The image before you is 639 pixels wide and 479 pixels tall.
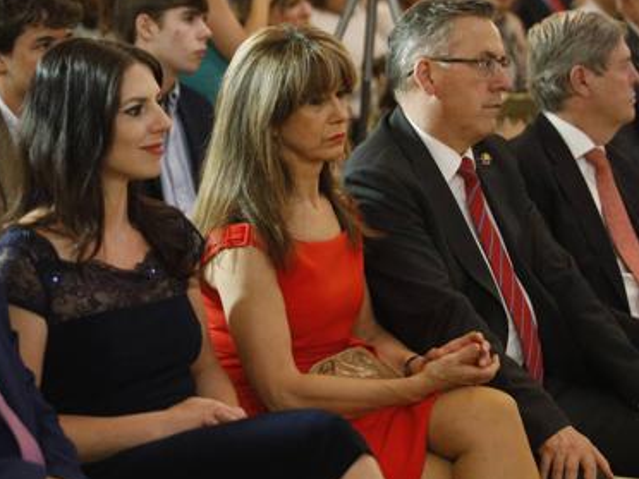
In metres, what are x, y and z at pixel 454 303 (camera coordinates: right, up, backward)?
(0.24, -0.11, -3.13)

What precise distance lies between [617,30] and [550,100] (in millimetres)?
210

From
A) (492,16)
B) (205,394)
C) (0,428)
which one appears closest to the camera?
(0,428)

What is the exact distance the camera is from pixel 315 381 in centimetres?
290

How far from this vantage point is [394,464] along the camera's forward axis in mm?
2905

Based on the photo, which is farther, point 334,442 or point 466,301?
point 466,301

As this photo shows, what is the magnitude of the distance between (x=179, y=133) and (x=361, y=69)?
1.61 m

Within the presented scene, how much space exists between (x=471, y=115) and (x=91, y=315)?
37.6 inches

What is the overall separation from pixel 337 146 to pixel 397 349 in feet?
1.28

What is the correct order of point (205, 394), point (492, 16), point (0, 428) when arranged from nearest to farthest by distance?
point (0, 428) → point (205, 394) → point (492, 16)

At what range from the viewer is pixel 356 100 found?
5.95 m

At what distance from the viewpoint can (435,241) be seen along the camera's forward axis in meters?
3.24

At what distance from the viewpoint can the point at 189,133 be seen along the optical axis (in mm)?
4034

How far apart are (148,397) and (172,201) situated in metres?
1.32

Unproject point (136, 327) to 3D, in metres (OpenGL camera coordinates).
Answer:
(-0.28, -0.13, -2.70)

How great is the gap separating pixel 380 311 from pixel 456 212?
0.24 m

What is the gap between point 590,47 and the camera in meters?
3.74

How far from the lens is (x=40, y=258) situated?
8.77 feet

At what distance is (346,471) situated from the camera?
2581mm

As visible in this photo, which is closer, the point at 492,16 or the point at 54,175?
the point at 54,175

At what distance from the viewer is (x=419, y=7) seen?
3428 millimetres

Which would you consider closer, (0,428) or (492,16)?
(0,428)

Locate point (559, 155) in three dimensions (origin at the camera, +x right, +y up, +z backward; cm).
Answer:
(50, 17, -367)
